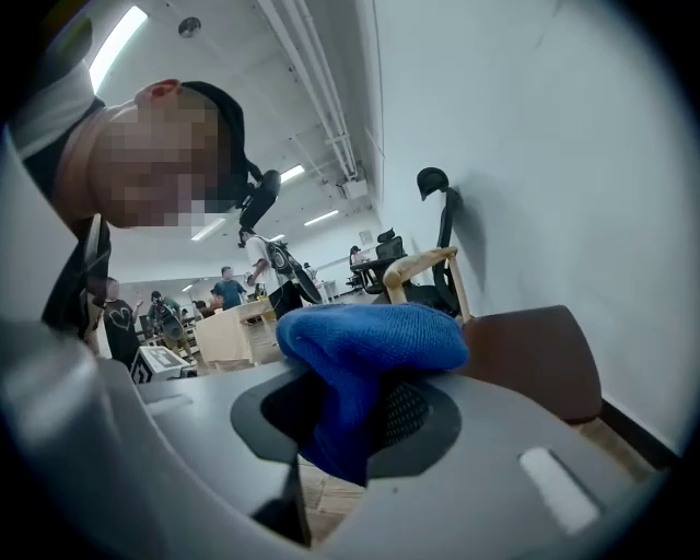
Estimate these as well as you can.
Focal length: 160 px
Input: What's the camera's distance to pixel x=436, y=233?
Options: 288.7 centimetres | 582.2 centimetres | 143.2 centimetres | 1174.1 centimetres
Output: 143.2 centimetres
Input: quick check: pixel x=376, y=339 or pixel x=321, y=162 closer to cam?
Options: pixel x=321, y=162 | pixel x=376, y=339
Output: pixel x=376, y=339
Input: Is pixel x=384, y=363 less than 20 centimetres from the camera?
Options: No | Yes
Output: Yes
